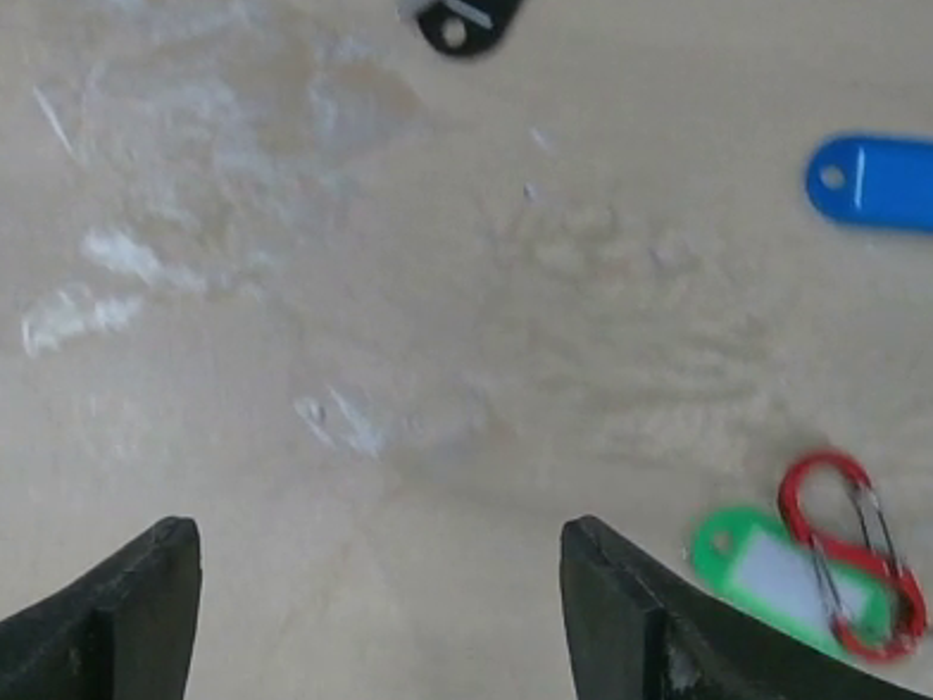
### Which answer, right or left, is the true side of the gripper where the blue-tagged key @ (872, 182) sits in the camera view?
right

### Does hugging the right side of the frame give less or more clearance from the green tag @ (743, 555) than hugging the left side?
less

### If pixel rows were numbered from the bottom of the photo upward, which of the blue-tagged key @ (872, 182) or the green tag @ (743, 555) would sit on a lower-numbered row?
the green tag

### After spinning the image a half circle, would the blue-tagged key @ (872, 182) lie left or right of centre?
left

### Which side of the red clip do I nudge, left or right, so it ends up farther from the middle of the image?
left

